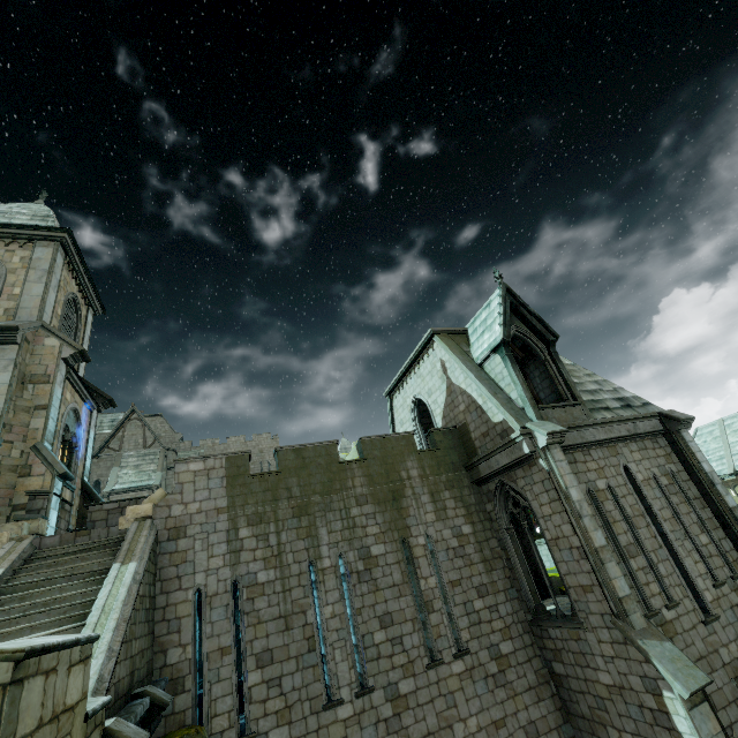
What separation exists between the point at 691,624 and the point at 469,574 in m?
6.18

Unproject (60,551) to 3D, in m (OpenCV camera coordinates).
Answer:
(-8.16, 4.83, 9.76)

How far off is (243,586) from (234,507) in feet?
7.35

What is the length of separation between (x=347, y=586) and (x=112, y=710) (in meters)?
6.61

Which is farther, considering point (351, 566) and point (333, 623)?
point (351, 566)

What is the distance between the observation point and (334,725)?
9.72m

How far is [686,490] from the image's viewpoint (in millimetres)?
13312

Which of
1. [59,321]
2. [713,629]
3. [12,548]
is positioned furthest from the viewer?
[59,321]

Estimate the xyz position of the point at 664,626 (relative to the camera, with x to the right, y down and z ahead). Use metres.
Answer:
(8.28, 7.22, 10.34)

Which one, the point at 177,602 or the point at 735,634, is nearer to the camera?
the point at 177,602

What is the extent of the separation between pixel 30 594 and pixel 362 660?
27.6ft

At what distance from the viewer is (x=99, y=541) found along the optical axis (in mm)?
10094

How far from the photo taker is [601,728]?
10.2 metres

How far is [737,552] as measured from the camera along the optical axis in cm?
1253

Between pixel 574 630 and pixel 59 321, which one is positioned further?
pixel 59 321

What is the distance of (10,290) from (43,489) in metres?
8.49

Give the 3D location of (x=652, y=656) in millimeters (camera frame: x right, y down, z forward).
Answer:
(6833, 6944, 8906)

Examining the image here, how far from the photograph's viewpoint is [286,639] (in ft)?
34.1

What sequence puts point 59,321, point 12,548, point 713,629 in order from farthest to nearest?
point 59,321 → point 713,629 → point 12,548

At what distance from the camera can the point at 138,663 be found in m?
7.93

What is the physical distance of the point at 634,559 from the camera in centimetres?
1117

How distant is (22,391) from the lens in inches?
498

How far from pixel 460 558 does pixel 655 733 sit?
5.93m
